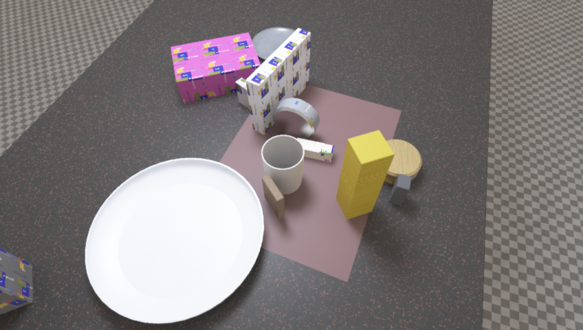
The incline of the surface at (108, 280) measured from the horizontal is 27 degrees.
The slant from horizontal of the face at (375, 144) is 0 degrees.
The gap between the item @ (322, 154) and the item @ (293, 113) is 0.6 centimetres.
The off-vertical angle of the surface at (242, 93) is 0 degrees.
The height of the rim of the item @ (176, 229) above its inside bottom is 2.7 centimetres.
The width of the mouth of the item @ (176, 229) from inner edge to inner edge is 27.4 centimetres.
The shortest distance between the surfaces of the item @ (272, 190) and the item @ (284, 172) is 0.4 centimetres.
